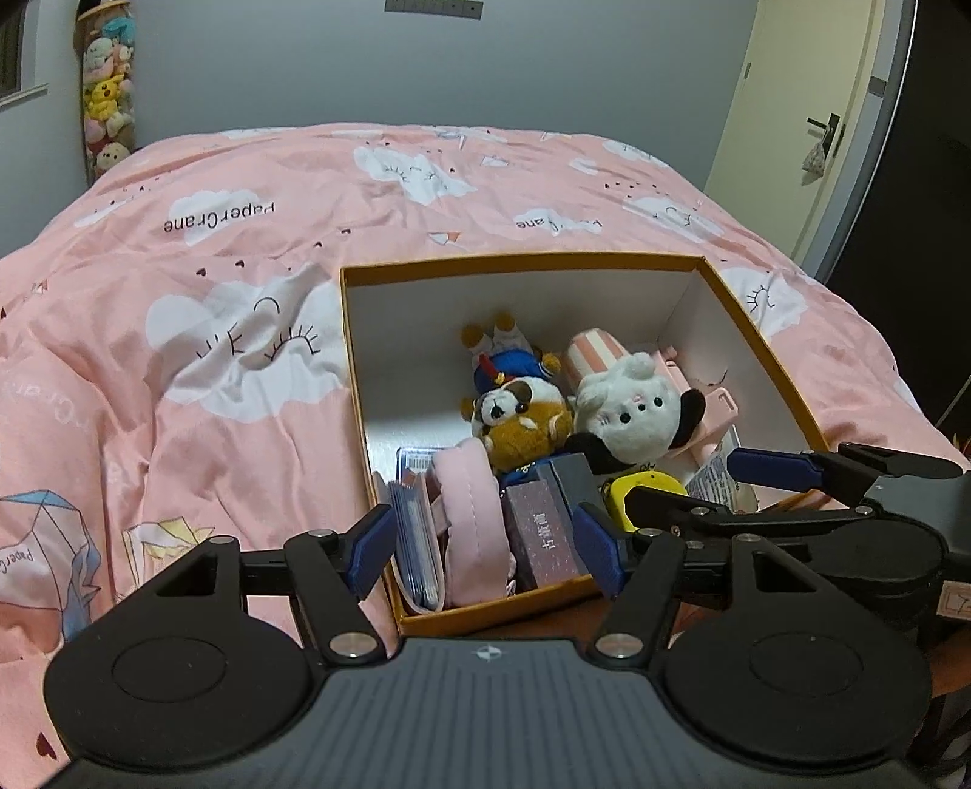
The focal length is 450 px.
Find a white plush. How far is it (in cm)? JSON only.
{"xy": [618, 409], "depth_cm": 31.3}
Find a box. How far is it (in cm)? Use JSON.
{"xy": [406, 313], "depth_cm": 32.1}
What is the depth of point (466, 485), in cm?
19.4
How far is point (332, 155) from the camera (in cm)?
67.5
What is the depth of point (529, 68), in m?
1.653
